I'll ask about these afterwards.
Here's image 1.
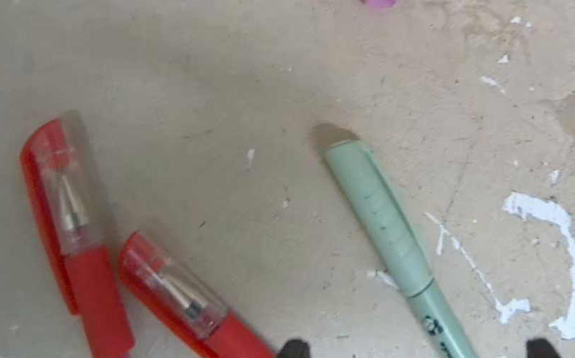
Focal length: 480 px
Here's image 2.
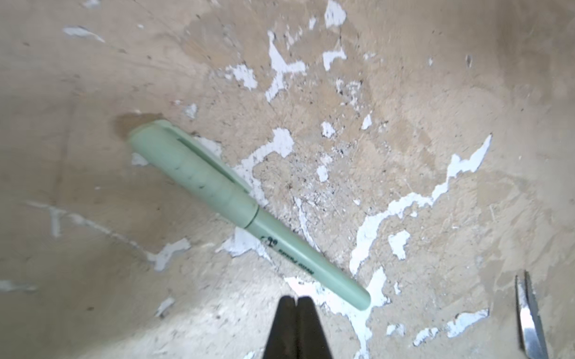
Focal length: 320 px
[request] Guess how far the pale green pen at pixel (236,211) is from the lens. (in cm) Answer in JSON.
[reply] {"value_cm": 14.5}
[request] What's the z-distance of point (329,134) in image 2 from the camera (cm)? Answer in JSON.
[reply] {"value_cm": 16.5}
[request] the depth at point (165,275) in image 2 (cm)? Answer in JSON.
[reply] {"value_cm": 13.6}
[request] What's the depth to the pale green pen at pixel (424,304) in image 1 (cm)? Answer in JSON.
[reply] {"value_cm": 17.3}
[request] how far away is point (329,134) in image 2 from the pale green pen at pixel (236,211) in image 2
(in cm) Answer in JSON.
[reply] {"value_cm": 6.0}
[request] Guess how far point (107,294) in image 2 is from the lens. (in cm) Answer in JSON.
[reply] {"value_cm": 12.8}
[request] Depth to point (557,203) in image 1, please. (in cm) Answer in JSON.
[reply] {"value_cm": 19.3}
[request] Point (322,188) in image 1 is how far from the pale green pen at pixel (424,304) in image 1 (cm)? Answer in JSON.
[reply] {"value_cm": 5.3}
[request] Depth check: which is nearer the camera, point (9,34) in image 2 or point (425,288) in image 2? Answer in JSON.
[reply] {"value": "point (9,34) in image 2"}
